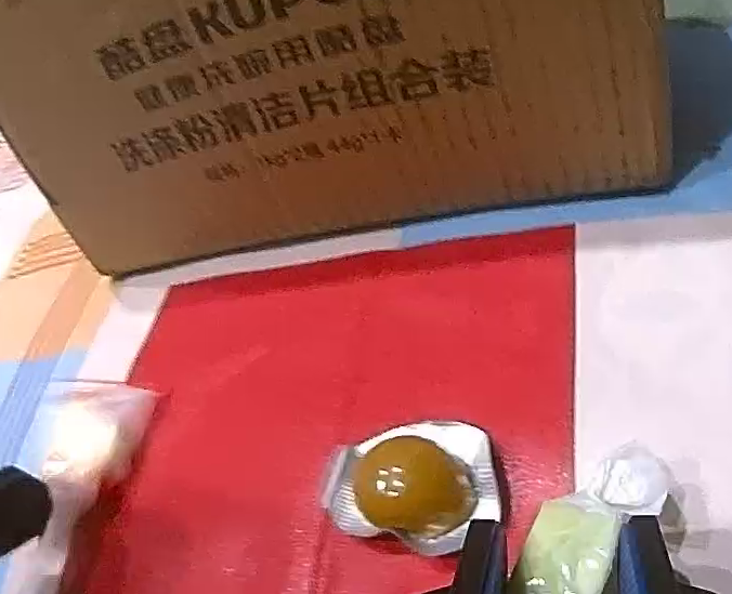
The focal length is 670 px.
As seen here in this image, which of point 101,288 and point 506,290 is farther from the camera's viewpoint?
point 101,288

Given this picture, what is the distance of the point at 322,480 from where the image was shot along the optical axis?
0.169m

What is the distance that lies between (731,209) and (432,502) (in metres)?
0.126

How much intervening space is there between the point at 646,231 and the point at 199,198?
15.1 centimetres

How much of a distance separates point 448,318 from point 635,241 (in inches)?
2.34

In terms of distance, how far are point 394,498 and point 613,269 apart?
91 millimetres

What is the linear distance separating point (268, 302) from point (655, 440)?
136 millimetres

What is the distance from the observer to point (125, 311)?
262mm

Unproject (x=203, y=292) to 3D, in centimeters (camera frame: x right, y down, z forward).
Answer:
(-6.2, -0.2, 24.7)

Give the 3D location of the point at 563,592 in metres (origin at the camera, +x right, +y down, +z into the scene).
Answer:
(0.033, 0.052, 0.105)

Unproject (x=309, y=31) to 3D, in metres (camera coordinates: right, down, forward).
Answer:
(-0.019, -0.072, 0.175)

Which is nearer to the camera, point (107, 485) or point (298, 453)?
point (298, 453)

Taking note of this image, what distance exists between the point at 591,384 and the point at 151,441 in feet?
0.450

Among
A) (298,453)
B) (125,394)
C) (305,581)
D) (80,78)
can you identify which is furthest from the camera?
(125,394)

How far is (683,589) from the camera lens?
8.3cm

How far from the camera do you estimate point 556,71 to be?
0.169 m

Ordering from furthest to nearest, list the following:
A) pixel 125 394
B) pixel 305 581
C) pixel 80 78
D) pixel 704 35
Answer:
pixel 704 35, pixel 125 394, pixel 80 78, pixel 305 581

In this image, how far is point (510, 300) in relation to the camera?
0.613 ft

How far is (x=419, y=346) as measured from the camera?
0.187m

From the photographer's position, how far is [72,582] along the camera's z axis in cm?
17.9

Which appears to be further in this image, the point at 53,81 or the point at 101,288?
the point at 101,288

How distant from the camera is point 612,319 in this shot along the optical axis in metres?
0.168

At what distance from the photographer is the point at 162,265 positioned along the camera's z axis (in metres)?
0.272
